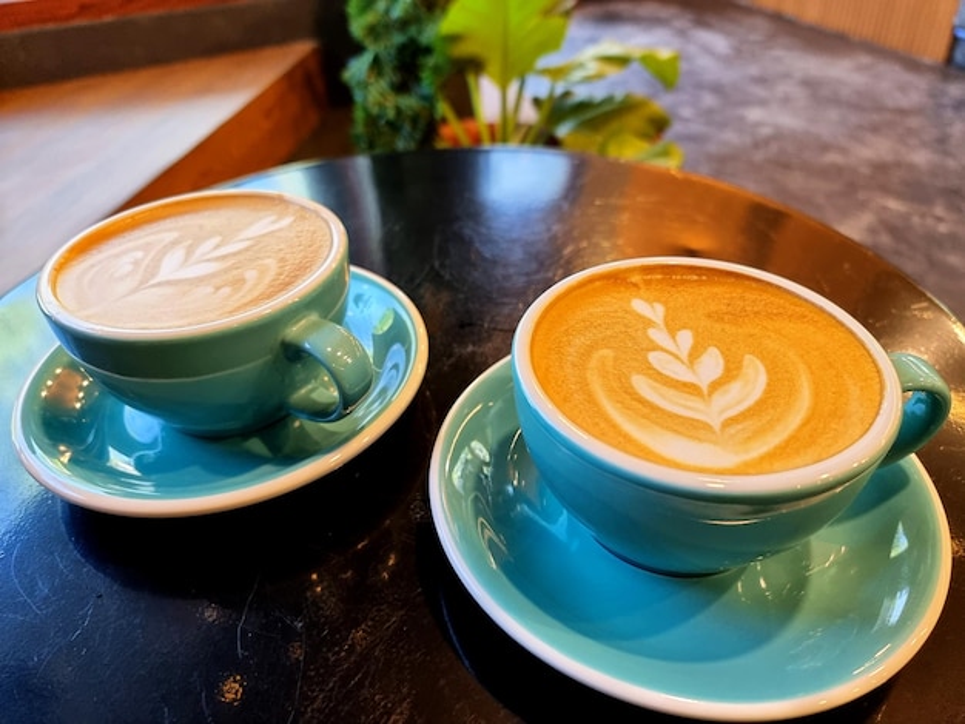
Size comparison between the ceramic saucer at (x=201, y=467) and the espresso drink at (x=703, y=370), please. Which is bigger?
The ceramic saucer.
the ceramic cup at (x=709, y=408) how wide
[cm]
About 9.0 centimeters.
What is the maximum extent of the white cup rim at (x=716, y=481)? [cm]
About 10.2 centimeters.
